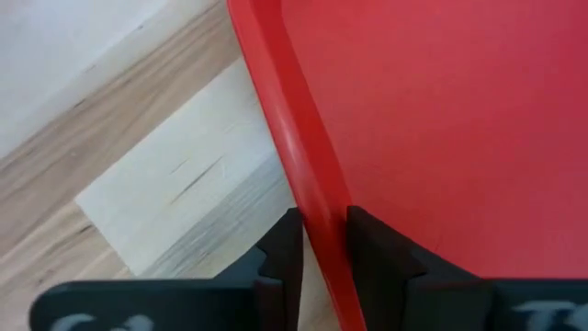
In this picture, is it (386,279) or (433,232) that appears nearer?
(386,279)

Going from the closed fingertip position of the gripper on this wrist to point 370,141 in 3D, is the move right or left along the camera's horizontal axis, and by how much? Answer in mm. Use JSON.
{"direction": "right", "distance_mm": 22}

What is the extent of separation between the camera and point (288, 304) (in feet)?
0.216

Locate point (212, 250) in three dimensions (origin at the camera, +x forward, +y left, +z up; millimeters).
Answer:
(128, 36, -35)

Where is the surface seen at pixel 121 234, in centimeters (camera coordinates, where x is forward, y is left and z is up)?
(12.9, 7.6, -2.9)

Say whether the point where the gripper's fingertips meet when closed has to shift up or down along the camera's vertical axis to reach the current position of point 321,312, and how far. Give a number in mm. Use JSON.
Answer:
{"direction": "down", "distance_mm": 40}

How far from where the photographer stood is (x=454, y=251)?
0.125 m

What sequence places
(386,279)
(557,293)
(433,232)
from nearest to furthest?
(557,293)
(386,279)
(433,232)

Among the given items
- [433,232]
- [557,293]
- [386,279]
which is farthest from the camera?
[433,232]

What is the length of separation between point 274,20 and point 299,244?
0.098 metres

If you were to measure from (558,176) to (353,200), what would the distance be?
9.3cm

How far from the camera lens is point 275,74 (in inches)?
4.52

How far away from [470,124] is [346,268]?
86 millimetres

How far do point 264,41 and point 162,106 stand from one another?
0.060m

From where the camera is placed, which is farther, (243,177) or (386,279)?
(243,177)

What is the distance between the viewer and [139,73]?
0.143 m

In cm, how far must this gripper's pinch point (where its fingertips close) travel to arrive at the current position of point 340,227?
0.6

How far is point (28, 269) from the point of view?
0.126m

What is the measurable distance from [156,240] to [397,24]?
14.5 cm

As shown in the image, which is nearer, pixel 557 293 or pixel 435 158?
pixel 557 293

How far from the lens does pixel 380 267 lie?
0.244 ft

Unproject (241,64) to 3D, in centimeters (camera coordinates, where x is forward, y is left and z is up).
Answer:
(14.3, 2.7, 5.0)

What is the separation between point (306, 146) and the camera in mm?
112

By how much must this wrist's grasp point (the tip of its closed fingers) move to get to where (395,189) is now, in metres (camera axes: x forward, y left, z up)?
(0.017, -0.032, 0.010)

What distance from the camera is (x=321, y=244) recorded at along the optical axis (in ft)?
0.340

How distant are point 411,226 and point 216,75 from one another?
0.368 ft

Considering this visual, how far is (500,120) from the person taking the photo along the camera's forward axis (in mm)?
133
